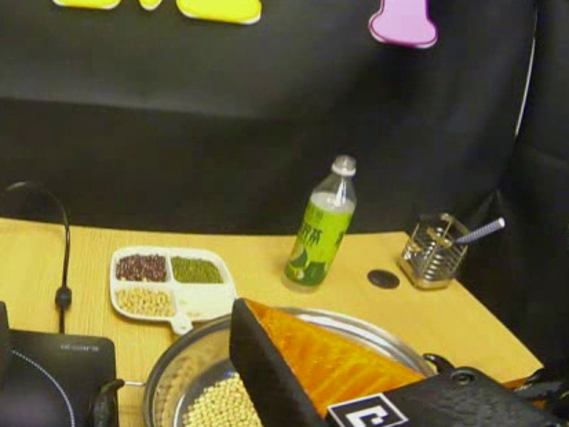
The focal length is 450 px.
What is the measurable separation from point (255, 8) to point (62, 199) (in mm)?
463

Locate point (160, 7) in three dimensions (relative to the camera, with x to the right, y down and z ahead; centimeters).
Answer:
(-16.7, -33.8, 55.4)

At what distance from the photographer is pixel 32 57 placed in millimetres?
511

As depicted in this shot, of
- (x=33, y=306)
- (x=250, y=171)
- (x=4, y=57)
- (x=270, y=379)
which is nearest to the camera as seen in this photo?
(x=270, y=379)

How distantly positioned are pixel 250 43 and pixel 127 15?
0.20 m

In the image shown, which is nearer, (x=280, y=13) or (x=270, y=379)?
(x=270, y=379)

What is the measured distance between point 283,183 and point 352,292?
11.06 inches

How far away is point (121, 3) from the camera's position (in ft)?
1.74

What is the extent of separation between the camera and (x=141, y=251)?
1.778 ft

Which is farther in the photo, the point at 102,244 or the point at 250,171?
the point at 250,171

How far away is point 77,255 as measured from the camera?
1.707ft

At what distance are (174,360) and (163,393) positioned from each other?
0.04 metres

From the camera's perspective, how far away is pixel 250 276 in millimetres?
579

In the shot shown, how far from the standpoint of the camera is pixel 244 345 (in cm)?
14.4

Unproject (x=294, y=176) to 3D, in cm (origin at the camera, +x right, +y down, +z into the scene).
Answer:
(1.7, -7.1, 77.9)

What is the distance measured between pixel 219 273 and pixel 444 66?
59.8 centimetres

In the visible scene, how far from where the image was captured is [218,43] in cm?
61.2

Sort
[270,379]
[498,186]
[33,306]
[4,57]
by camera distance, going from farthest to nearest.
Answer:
[498,186], [4,57], [33,306], [270,379]

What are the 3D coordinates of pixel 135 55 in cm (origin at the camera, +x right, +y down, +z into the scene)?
(-21.0, -26.0, 57.3)

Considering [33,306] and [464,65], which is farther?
[464,65]

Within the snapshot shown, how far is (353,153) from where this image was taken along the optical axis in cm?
78.8

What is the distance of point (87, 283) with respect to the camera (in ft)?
1.56

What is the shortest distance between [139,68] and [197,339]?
447mm
